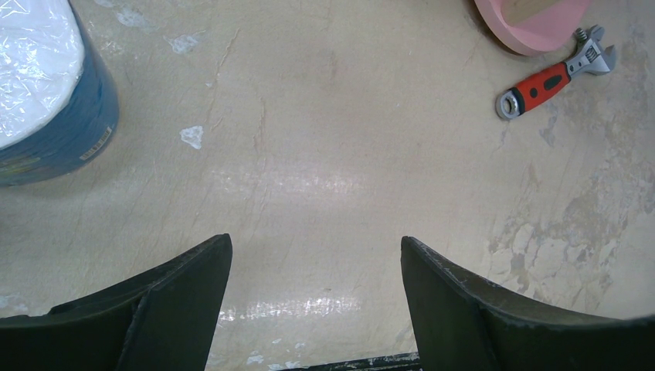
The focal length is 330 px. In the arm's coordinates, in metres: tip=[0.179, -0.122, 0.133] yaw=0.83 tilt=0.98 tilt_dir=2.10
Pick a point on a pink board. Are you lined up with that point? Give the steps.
Pink board: pixel (537, 36)
Going straight down, the gripper lands at: (256, 229)
Offset right in the image ≈ 0.308 m
Offset up in the image ≈ 0.215 m
Image right, in the arm's axes = (cos(yaw), sin(yaw)) = (cos(0.83), sin(0.83)) = (0.675, 0.738)
Image up, in the arm's axes = (-sin(yaw), cos(yaw)) = (-0.738, 0.675)
Move = offset right × image right + offset up × image up = 0.308 × (0.675, 0.738) + 0.215 × (-0.738, 0.675) = (0.049, 0.372) m
Target = tip + move = (0.179, -0.122) + (0.049, 0.372) = (0.228, 0.250) m
Length of the move = √(0.049² + 0.372²) = 0.375 m
Lined up (within 0.02 m)? 0.375 ≥ 0.02, so no
